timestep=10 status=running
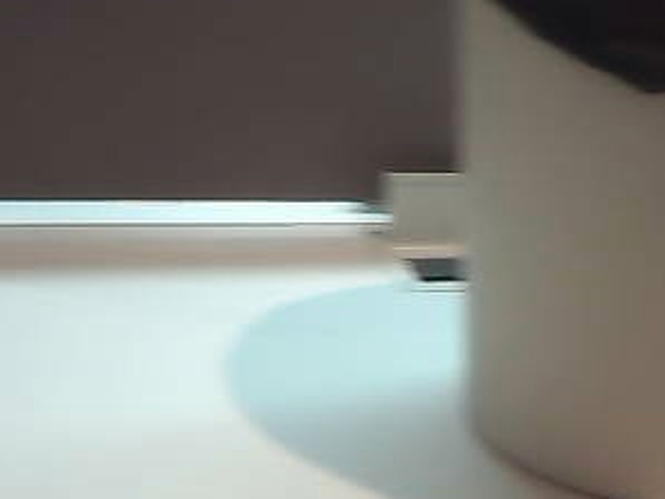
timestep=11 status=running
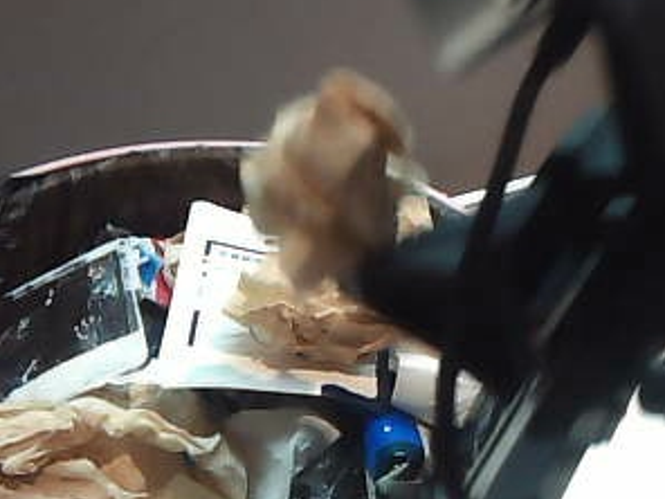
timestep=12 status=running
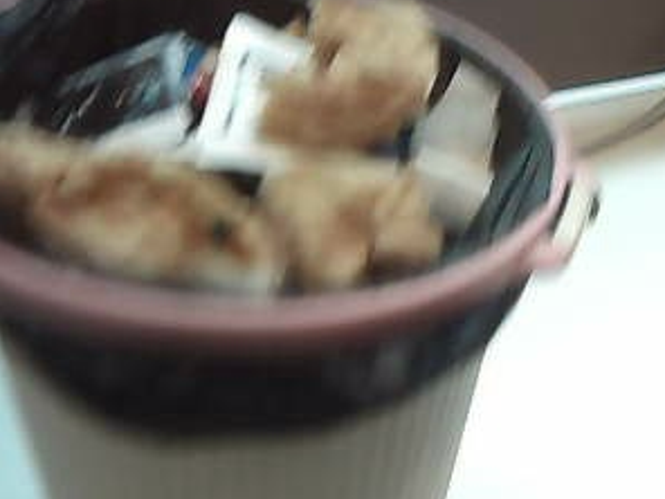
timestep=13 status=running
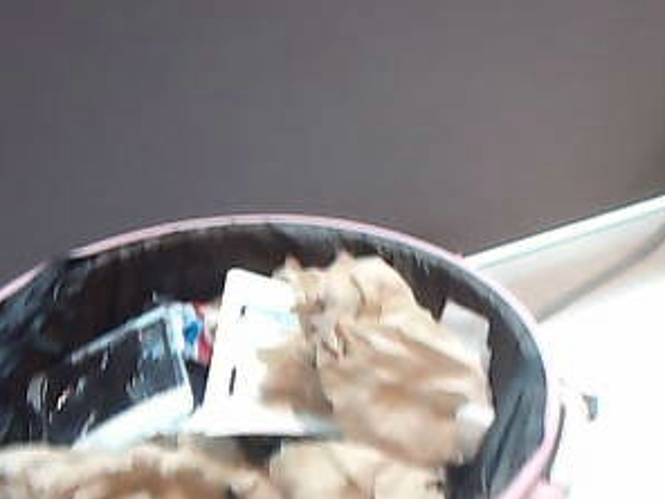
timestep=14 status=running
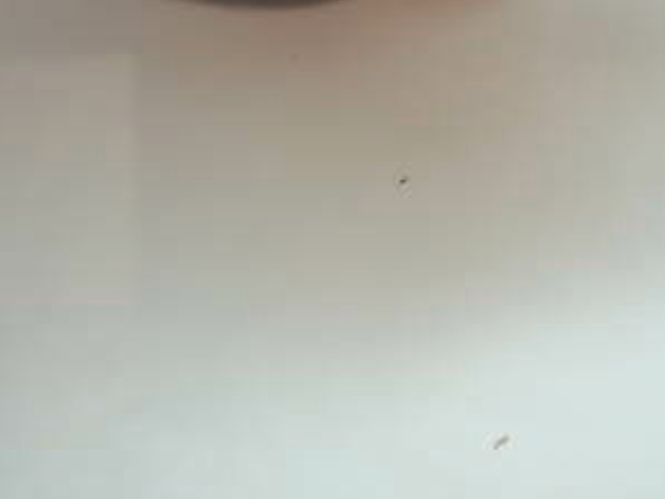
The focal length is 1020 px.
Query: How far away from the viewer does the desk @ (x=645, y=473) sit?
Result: about 8.9 inches
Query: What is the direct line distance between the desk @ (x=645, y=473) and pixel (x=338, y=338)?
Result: about 3.2 inches
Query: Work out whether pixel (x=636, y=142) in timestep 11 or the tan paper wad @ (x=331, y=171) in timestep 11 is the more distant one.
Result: the tan paper wad @ (x=331, y=171) in timestep 11
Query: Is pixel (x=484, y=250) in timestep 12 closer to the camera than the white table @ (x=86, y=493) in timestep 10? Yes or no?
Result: yes
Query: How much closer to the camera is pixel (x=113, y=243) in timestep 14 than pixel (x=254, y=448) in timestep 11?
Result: 3.4 inches
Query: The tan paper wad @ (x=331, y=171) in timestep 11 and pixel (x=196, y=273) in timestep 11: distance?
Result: about 6.4 inches
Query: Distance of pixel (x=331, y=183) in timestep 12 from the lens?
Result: about 14.3 inches
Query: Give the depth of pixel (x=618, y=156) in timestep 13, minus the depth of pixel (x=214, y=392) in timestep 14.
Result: 28.3 inches
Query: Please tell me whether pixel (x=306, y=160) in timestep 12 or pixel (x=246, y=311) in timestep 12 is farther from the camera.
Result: pixel (x=306, y=160) in timestep 12
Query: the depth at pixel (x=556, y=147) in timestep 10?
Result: about 16.1 inches
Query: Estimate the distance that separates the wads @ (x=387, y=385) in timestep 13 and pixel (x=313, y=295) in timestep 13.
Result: about 3.4 inches
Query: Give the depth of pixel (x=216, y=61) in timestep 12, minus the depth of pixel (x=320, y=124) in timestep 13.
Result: -12.8 inches
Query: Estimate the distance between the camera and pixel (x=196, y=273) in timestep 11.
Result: about 16.3 inches
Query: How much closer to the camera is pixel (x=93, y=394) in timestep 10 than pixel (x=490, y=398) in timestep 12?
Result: 4.7 inches
